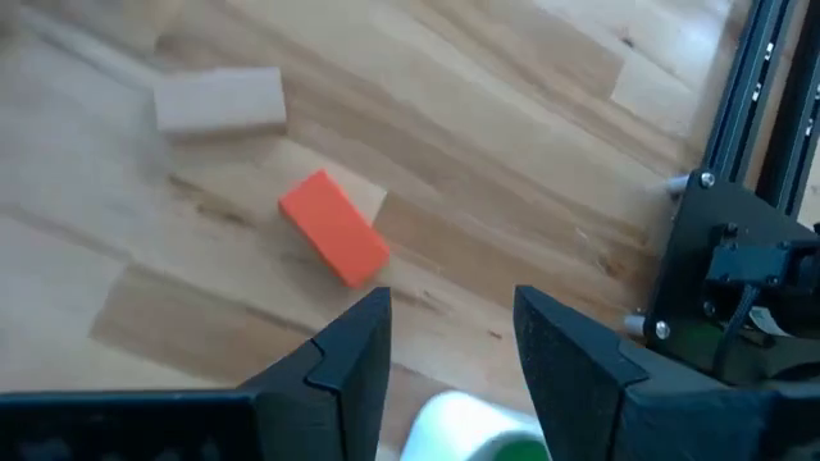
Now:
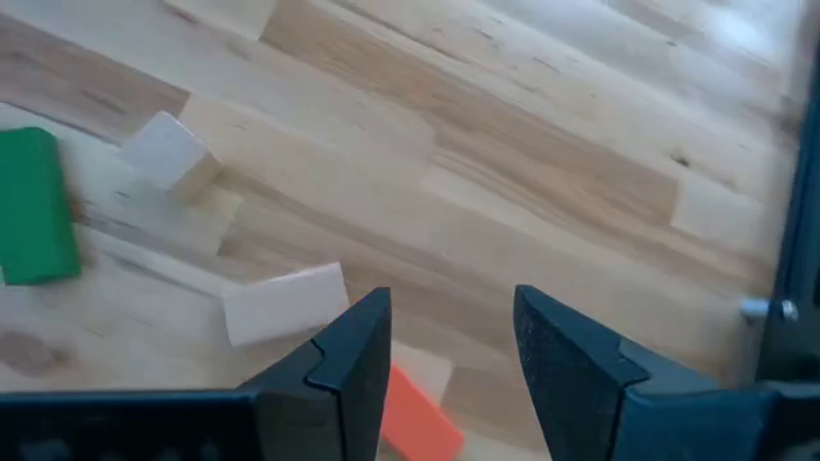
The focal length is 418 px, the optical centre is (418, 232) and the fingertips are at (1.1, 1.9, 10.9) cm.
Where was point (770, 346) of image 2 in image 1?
[683, 214]
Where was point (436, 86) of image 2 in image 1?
out of view
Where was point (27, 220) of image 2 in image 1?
out of view
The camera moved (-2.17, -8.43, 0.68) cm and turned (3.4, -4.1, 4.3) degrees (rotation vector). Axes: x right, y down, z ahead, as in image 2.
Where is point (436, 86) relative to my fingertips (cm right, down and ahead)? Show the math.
Same point in image 1: out of view, so can't triangulate
Depth by eye ≈ 26.4 cm
Right of the camera = (x - centre x) * depth / focal length = (436 - 418) * 26.4 / 418 = 1.1 cm
Down from the camera = (y - centre y) * depth / focal length = (86 - 232) * 26.4 / 418 = -9.2 cm
Offset = (right, down, depth) - fingertips = (1.1, -9.2, 26.4) - (1.1, 1.9, 10.9) = (0.0, -11.1, 15.5) cm
Would the fingertips close on that exact spot? no
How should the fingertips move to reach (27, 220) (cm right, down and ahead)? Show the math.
Same point in image 1: out of view, so can't triangulate
Depth by eye ≈ 19.5 cm
Right of the camera ≈ -18.5 cm
Down from the camera ≈ -0.6 cm
Offset = (right, down, depth) - fingertips = (-18.5, -0.6, 19.5) - (1.1, 1.9, 10.9) = (-19.6, -2.5, 8.6) cm
Would the fingertips close on that exact spot? no
